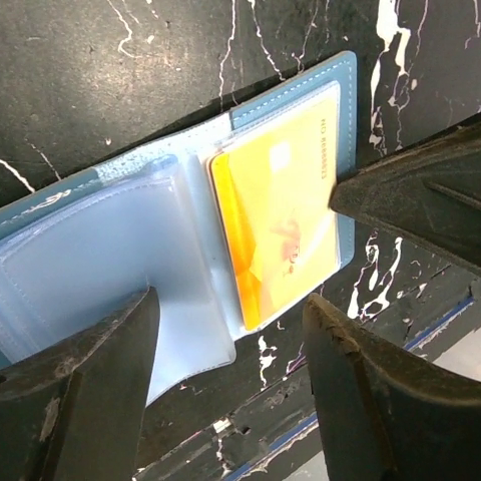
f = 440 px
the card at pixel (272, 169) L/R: Right.
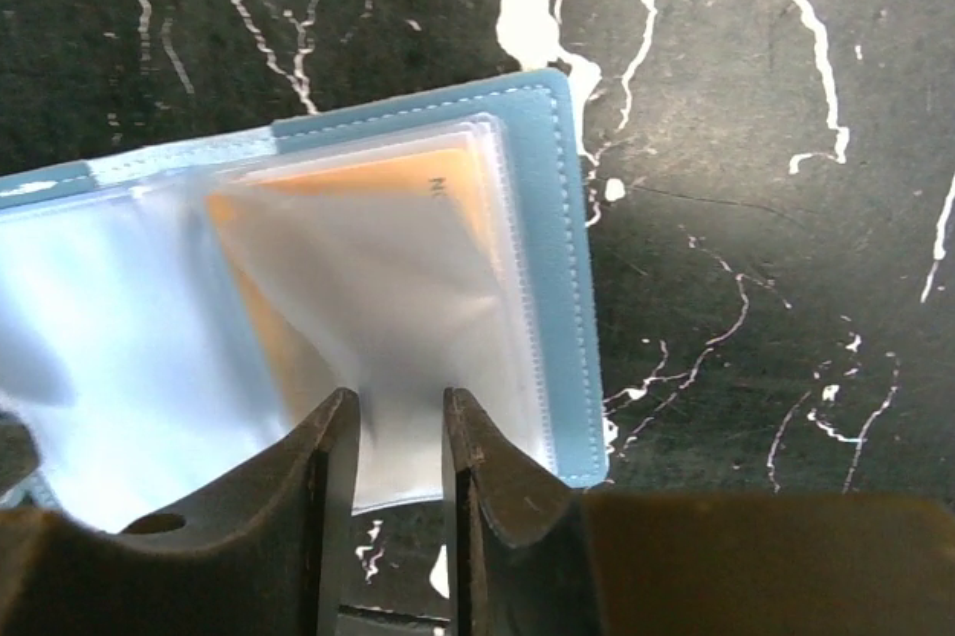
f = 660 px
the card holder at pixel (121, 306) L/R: Left.
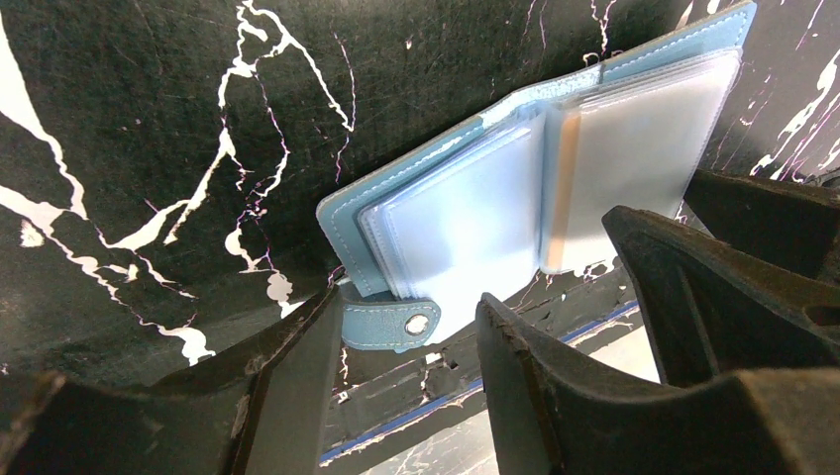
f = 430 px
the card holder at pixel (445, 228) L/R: Right.
